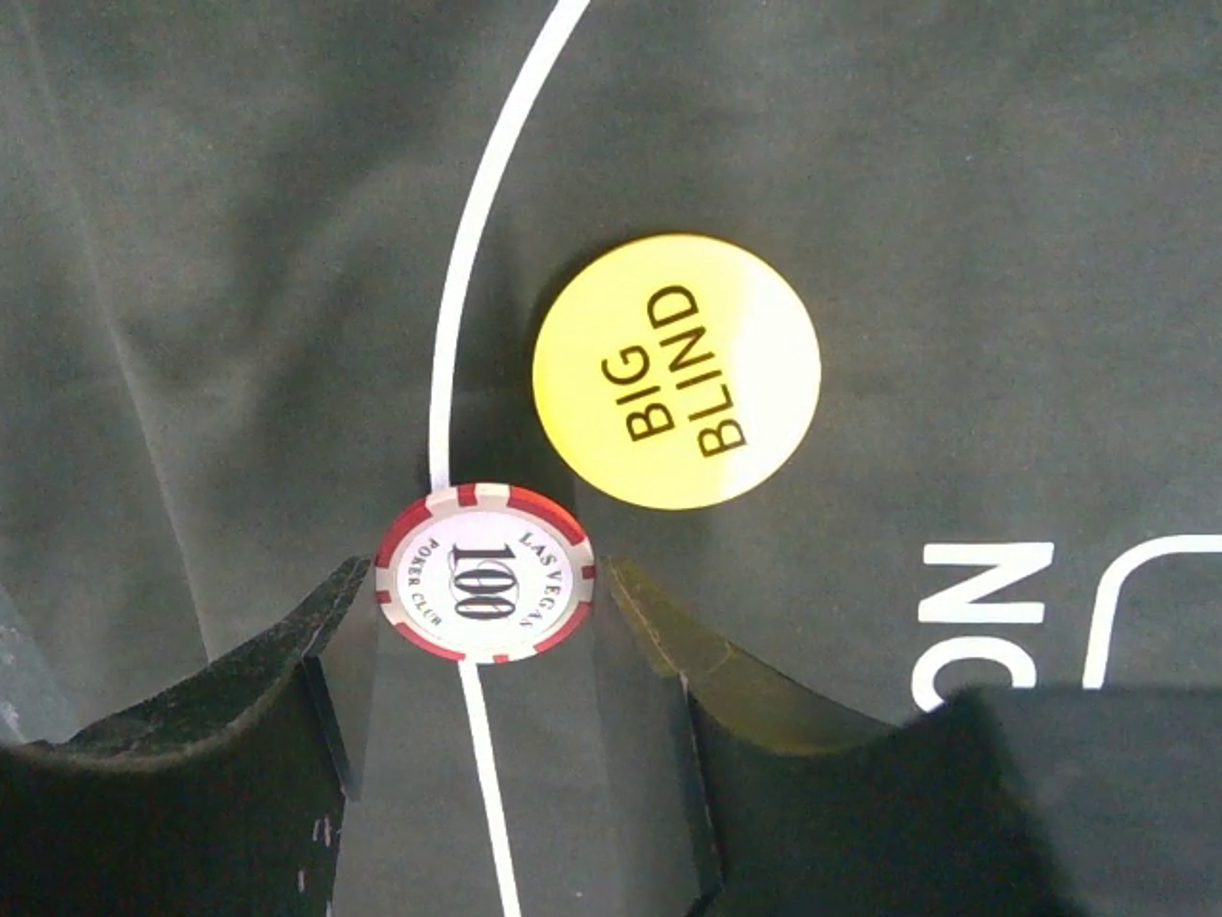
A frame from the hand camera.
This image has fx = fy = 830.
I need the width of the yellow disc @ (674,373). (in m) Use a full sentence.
The breadth of the yellow disc @ (674,373) is about 0.050 m.

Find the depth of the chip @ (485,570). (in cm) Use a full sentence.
The z-distance from the camera to the chip @ (485,570) is 14.6 cm.

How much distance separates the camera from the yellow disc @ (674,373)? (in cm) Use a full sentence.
The yellow disc @ (674,373) sits 14.7 cm from the camera.

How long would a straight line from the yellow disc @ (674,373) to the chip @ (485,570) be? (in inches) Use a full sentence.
The 3D distance between the yellow disc @ (674,373) and the chip @ (485,570) comes to 1.9 in.

